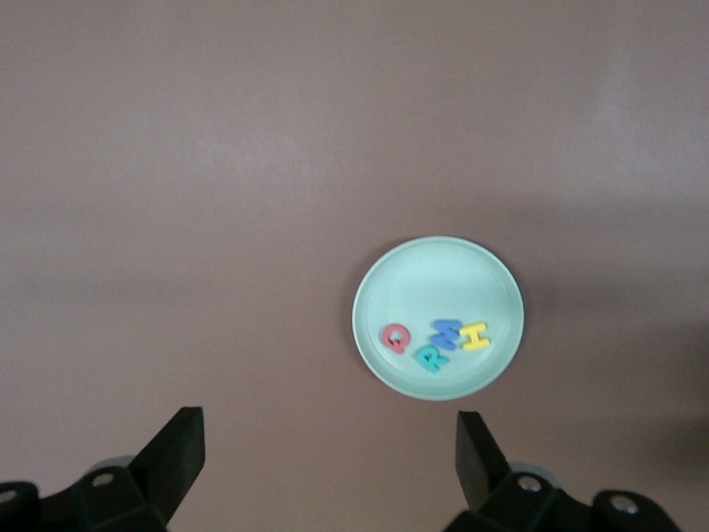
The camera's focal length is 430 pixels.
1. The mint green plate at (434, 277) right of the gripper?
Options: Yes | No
Yes
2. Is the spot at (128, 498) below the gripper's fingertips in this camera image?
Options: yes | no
yes
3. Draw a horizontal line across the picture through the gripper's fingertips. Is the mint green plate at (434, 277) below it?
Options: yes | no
no
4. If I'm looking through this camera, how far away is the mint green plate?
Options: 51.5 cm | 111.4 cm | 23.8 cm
51.5 cm
